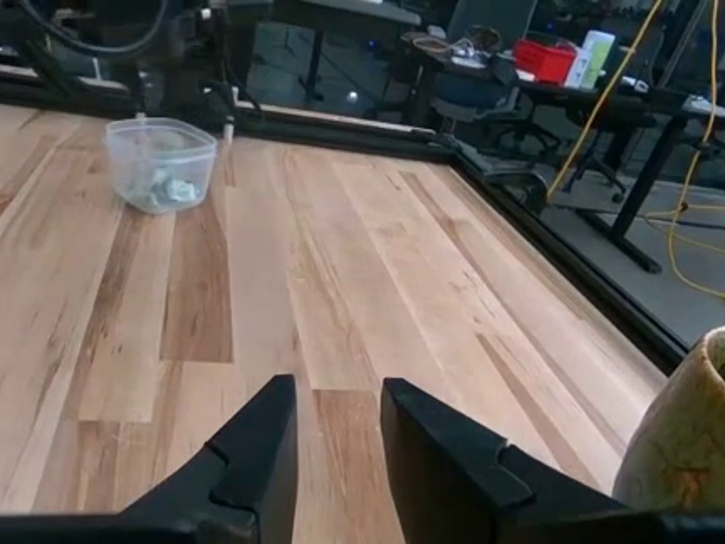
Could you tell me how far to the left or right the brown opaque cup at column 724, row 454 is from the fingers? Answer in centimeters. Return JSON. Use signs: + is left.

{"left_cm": -13}

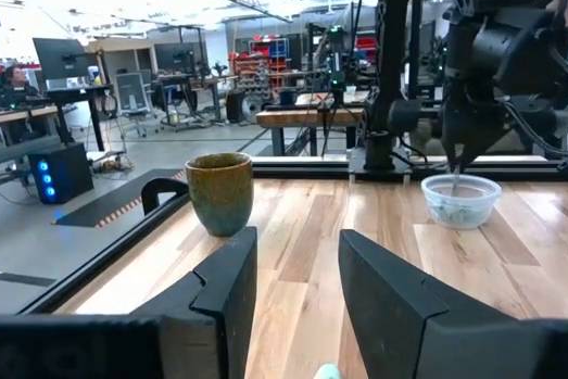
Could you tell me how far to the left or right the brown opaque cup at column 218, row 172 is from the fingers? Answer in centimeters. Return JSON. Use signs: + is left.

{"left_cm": 9}

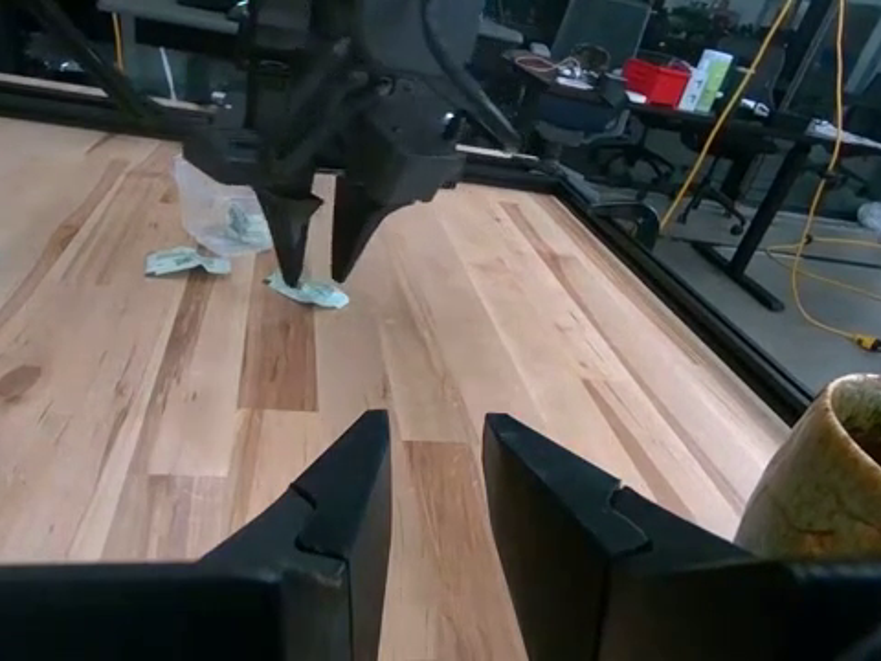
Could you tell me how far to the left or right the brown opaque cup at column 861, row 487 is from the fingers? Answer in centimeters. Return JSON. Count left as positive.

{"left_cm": -13}

